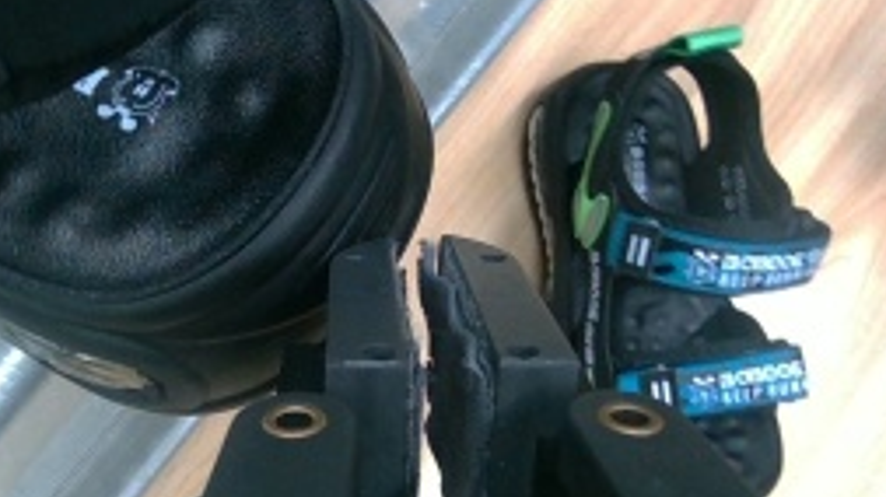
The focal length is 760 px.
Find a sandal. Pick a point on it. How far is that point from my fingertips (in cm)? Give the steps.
Where the fingertips would meet: at (432, 335), depth: about 11.2 cm
Sandal: at (677, 229), depth: about 24.8 cm
Ahead = object depth - fingertip depth = 24.8 - 11.2 = 13.6 cm
Right of the fingertips: about 9.2 cm
Down from the fingertips: about -3.3 cm
Straight-line distance = sqrt(ahead^2 + right^2 + down^2) = sqrt(13.6^2 + 9.2^2 + (-3.3)^2) = 16.7 cm
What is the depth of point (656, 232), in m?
0.252
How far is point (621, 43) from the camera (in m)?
0.351
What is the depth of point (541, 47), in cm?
34.8
